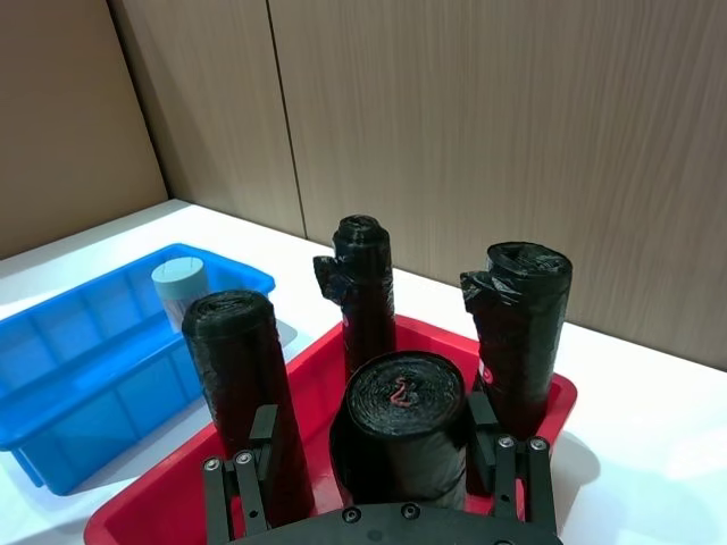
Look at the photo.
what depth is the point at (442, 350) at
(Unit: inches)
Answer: 13.1 in
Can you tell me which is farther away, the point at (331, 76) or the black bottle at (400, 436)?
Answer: the point at (331, 76)
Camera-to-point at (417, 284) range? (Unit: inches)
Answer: 21.4 in
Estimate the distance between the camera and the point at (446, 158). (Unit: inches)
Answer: 18.3 in
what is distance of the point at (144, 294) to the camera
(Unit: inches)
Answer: 19.9 in
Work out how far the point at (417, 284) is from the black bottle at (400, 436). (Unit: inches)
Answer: 15.9 in
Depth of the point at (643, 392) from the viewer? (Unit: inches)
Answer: 14.4 in
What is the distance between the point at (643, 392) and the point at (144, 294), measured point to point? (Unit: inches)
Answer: 19.9 in
